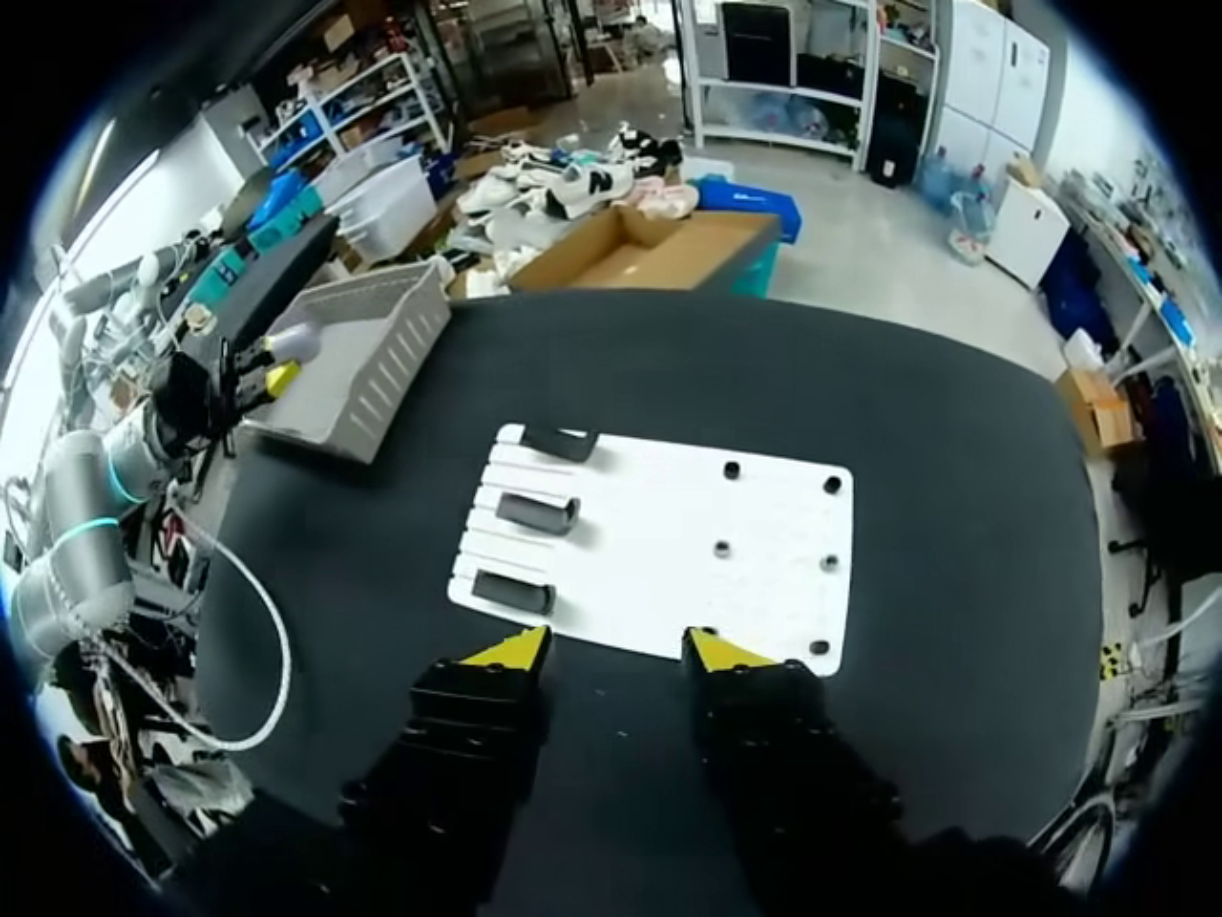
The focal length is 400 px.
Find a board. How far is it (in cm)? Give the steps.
Pixel: (669, 554)
Opposite edges: (641, 653), (668, 442)
Apparent size = √((668 − 641)² + (653 − 442)²) = 213 px
Real size ≈ 16.0 cm
Depth = focal length × real size ÷ apparent size = 400 × 16.0 ÷ 213 = 30.0 cm
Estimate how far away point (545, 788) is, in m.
0.230
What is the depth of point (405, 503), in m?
0.342
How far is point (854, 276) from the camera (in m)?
1.378
